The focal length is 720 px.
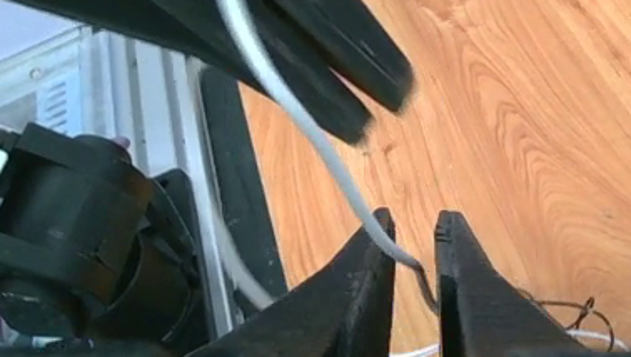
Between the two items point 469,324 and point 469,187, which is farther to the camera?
point 469,187

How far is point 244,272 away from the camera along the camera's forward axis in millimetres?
480

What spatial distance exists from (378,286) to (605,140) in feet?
1.12

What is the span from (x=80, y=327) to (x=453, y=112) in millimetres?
249

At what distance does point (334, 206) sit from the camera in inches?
18.34

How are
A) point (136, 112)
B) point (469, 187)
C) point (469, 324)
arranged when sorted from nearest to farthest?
point (469, 324)
point (469, 187)
point (136, 112)

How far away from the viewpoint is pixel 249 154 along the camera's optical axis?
0.53m

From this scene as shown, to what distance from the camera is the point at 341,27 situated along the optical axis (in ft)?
0.31

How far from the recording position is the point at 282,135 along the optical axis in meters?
0.51

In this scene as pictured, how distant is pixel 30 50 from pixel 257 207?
30.3 cm

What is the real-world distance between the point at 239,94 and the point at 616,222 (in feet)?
1.00

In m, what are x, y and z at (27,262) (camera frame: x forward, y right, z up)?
(0.339, -0.121, -0.036)

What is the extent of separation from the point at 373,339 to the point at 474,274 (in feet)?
0.06

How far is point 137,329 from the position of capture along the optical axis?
1.394 ft

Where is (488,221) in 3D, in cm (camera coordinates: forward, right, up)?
(41.7, 10.3, -2.5)

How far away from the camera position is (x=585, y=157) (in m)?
0.41

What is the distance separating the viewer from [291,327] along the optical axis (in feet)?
0.29

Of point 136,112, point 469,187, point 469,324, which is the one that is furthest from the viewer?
point 136,112

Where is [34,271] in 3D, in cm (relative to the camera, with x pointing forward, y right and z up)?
(34.0, -11.9, -3.9)

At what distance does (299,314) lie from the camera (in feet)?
0.30

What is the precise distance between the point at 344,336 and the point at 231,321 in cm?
38.0

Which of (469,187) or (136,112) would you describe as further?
(136,112)
